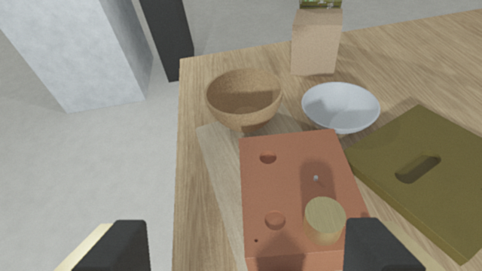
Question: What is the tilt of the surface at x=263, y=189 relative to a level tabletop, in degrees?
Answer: 0°

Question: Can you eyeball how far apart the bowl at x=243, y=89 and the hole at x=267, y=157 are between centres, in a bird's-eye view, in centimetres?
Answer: 16.9 cm

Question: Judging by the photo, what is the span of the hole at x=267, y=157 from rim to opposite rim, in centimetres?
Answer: 2.6 cm

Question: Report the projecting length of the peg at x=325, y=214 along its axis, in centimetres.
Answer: 3.5 cm

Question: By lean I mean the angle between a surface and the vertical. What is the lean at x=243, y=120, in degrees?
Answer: 9°

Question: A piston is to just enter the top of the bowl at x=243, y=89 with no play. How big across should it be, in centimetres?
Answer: 14.5 cm

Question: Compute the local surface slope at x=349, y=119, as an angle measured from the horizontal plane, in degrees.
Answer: 1°

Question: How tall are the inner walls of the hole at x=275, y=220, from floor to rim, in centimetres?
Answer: 0.4 cm

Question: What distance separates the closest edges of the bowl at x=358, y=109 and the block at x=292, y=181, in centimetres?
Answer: 3.4 cm

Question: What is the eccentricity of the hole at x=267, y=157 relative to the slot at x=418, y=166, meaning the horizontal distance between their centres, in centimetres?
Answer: 24.2 cm

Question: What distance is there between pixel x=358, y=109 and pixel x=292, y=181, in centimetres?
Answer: 27.5 cm

